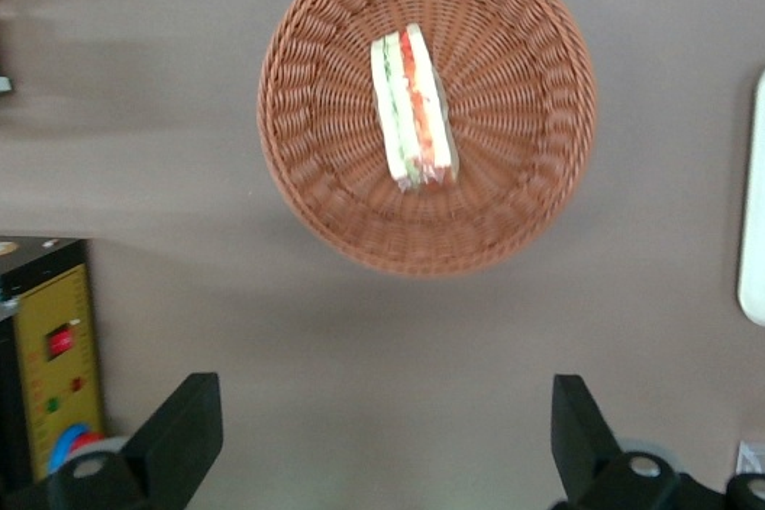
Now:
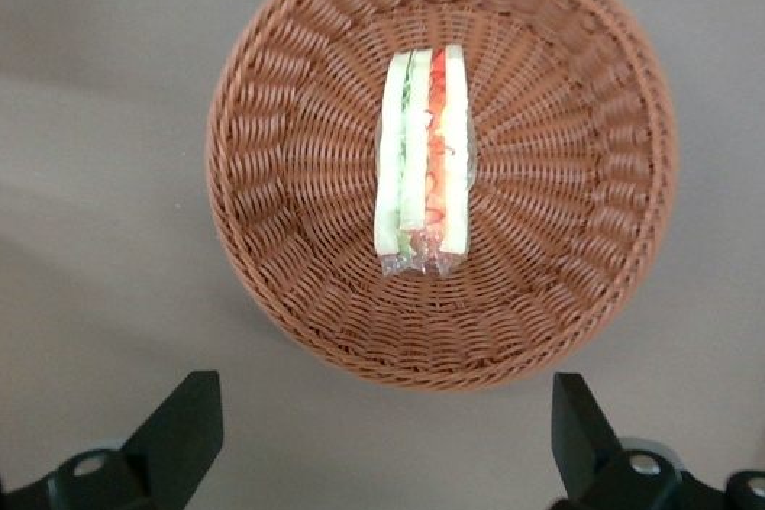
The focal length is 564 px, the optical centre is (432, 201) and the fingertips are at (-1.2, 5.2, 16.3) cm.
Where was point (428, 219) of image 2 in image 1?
[422, 148]
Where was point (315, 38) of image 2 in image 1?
[313, 46]
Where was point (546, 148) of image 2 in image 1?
[500, 80]
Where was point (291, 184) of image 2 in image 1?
[326, 155]
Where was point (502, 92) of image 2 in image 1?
[456, 47]
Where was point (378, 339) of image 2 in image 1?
[417, 247]
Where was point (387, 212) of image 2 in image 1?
[394, 150]
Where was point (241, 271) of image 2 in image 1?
[308, 224]
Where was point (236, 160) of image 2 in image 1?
[284, 147]
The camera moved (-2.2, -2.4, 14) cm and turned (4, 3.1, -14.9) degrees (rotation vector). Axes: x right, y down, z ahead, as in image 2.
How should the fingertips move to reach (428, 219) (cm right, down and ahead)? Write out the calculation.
In image 1: (422, 148)
Lens distortion: small
Without the rotation = (422, 148) rotated by (-4, -3.1, 14.9) degrees = (401, 182)
Shift in y = 182 - 219 = -37 px
Pixels from centre = 182 - 201 = -19 px
Depth = (focal length * move down - pixels from centre * move ahead) / shift = (564 * (-2.4) - (-19) * 14) / (-37) = (-1353.6 - (-266)) / (-37) = -1087.6 / (-37) = 29.4 cm
Right of the camera = (x - centre x) * depth / focal length = (428 - 432) * 29.4 / 564 = -0.2 cm
Down from the camera = (y - centre y) * depth / focal length = (219 - 201) * 29.4 / 564 = 0.9 cm
From the fingertips = (right, down, depth) - fingertips = (-0.2, 0.9, 29.4) - (-1.2, 5.2, 16.3) = (1.0, -4.3, 13.1) cm
Between the fingers? no
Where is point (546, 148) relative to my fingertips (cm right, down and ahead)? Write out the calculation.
In image 1: (500, 80)
Lens distortion: small
Without the rotation = (500, 80) rotated by (-4, -3.1, 14.9) degrees = (492, 138)
Shift in x = 492 - 546 = -54 px
Pixels from centre = 492 - 432 = 60 px
Depth = (focal length * move right - pixels from centre * move ahead) / shift = (564 * (-2.2) - 60 * 14) / (-54) = (-1240.8 - 840) / (-54) = -2080.8 / (-54) = 38.5 cm
Right of the camera = (x - centre x) * depth / focal length = (546 - 432) * 38.5 / 564 = 7.8 cm
Down from the camera = (y - centre y) * depth / focal length = (148 - 201) * 38.5 / 564 = -3.6 cm
From the fingertips = (right, down, depth) - fingertips = (7.8, -3.6, 38.5) - (-1.2, 5.2, 16.3) = (9.0, -8.8, 22.2) cm
Between the fingers? no
